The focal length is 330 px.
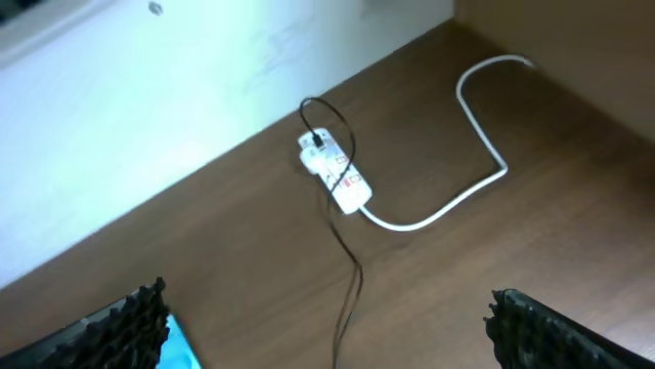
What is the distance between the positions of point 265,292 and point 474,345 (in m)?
0.34

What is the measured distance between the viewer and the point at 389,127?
27.56 inches

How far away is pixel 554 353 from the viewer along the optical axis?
69 millimetres

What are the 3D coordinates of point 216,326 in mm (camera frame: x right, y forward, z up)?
(-190, 581, -250)

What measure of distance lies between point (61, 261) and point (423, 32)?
1011mm

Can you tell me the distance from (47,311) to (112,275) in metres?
0.16

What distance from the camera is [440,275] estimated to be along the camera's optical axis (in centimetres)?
52.6

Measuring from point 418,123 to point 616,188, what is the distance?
34.2 centimetres

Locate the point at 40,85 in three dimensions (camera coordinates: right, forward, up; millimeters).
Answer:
(-444, 514, 153)

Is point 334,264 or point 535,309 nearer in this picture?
point 535,309

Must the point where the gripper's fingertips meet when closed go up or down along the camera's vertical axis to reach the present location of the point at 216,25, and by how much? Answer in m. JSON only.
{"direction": "up", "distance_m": 0.311}

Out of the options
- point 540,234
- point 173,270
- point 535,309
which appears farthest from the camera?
point 173,270

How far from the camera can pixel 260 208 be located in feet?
2.24

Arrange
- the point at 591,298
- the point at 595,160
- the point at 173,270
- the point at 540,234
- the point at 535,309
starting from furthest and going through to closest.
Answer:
the point at 173,270 > the point at 595,160 > the point at 540,234 > the point at 591,298 > the point at 535,309

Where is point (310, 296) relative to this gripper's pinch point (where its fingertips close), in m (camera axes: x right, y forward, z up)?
(-0.023, 0.469, -0.157)

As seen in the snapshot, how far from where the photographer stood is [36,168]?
23.63 inches

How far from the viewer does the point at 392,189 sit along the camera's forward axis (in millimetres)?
625

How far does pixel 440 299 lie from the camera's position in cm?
50.9

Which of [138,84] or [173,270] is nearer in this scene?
[138,84]

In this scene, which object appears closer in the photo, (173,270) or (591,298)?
(591,298)

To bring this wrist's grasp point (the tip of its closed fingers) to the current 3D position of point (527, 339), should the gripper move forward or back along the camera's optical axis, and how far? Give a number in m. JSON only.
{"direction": "back", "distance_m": 0.018}

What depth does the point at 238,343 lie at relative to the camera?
0.56 m

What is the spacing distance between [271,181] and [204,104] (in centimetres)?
20.8

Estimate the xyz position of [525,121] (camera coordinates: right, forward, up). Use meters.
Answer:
(0.379, 0.622, 0.117)

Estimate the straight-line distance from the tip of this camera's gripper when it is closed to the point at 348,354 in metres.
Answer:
0.47

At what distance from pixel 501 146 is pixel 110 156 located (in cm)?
75.2

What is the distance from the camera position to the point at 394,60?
79.4 centimetres
